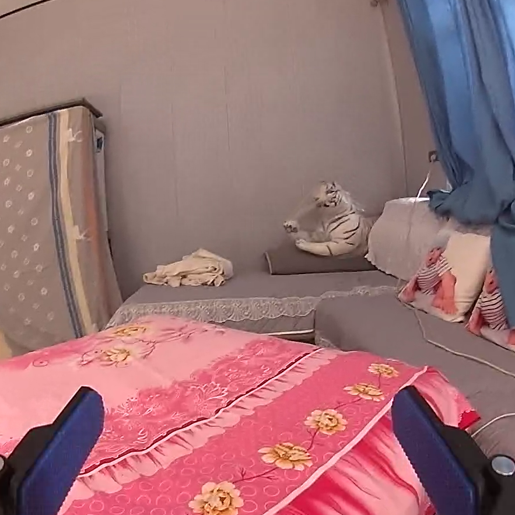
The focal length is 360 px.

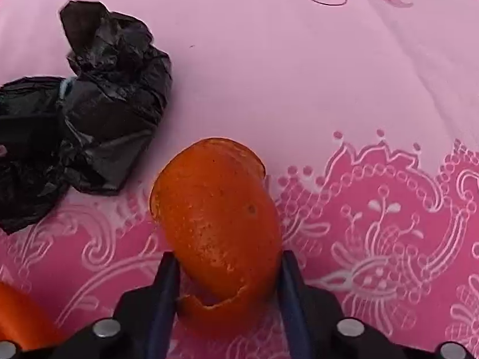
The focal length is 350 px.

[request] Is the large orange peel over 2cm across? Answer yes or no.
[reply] yes
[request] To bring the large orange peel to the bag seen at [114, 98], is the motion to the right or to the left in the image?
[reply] left
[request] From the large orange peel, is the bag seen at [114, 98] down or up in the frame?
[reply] up
